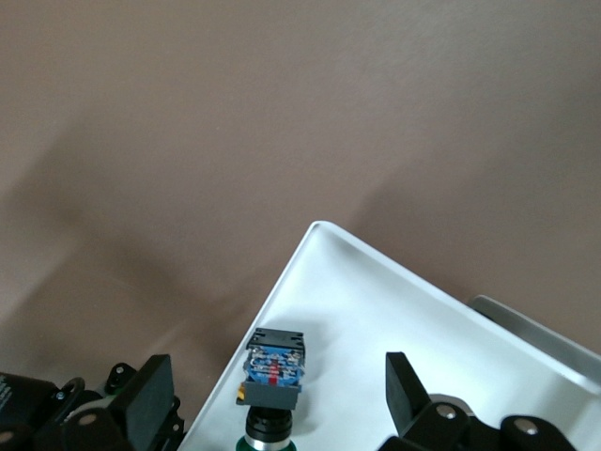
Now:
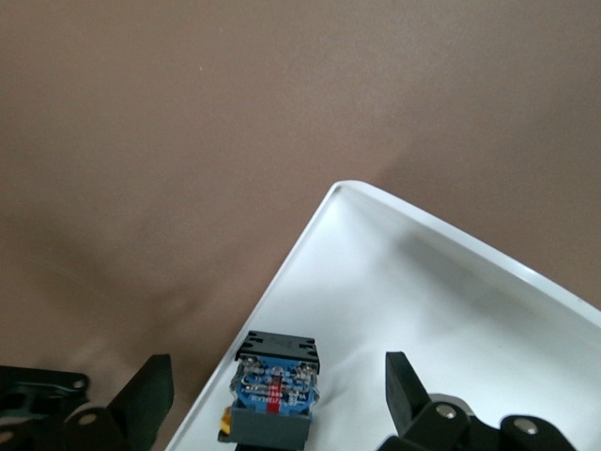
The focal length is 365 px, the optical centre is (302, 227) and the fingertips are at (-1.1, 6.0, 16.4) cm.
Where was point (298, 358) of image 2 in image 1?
[289, 347]
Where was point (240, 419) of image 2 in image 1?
[251, 389]
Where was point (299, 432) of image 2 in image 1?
[291, 397]
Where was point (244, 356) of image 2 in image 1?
[252, 346]
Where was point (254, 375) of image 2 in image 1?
[259, 359]
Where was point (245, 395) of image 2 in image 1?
[253, 372]
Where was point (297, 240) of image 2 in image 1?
[288, 262]
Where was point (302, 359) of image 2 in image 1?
[292, 348]
